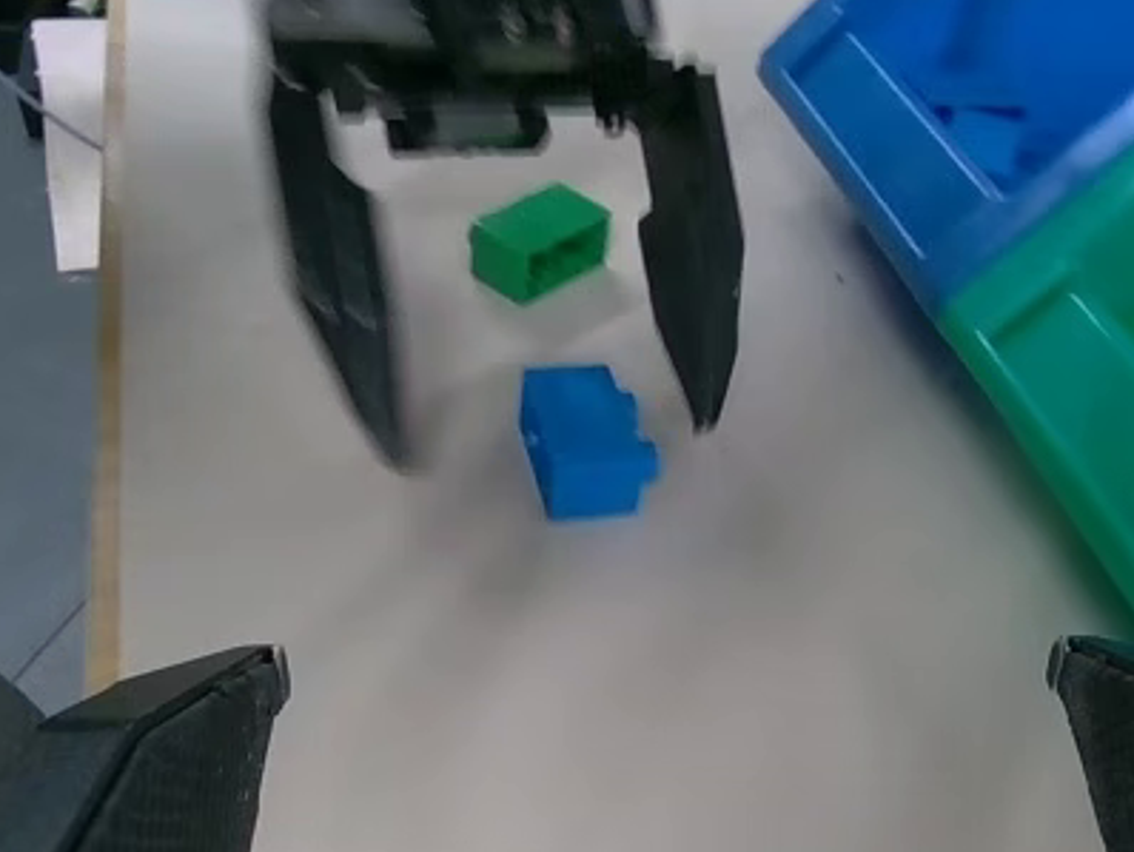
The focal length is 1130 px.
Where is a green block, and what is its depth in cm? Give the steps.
Pixel: (545, 237)
Opposite edges: (473, 276), (606, 209)
Size in the image = sqrt((606 - 473)^2 + (276 - 209)^2) = 149 px
Physical size: about 3.7 cm
Distance from the camera = focal length * physical size / size in the image = 1130 * 3.7 / 149 = 28.1 cm
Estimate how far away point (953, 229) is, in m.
0.250
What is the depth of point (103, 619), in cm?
19.7
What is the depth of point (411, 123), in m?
0.230
